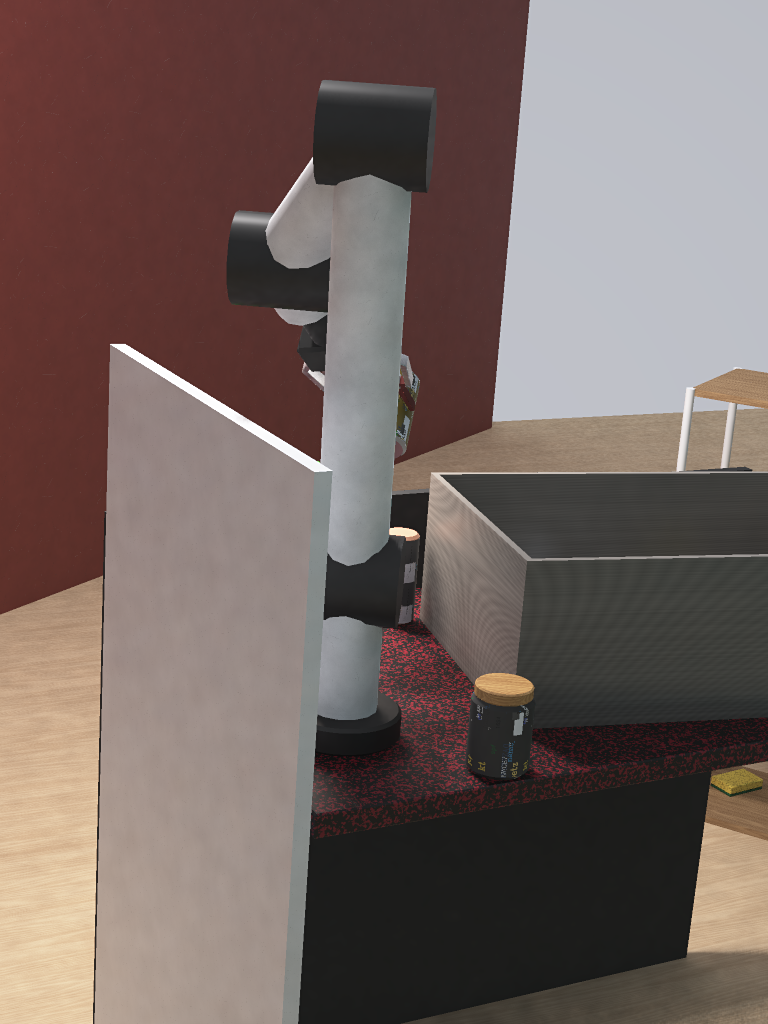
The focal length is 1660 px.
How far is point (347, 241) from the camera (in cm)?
177.4
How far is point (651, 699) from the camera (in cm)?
209.8
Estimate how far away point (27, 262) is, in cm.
445.2
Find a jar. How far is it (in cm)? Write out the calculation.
Location: (500, 726)
Opposite edges: (495, 779), (505, 673)
Apparent size = √((505 − 495)² + (779 − 673)²) = 106 px
Real size ≈ 12.3 cm
Distance from the camera = focal length × real size / apparent size = 1660 × 12.3 / 106 = 192.6 cm
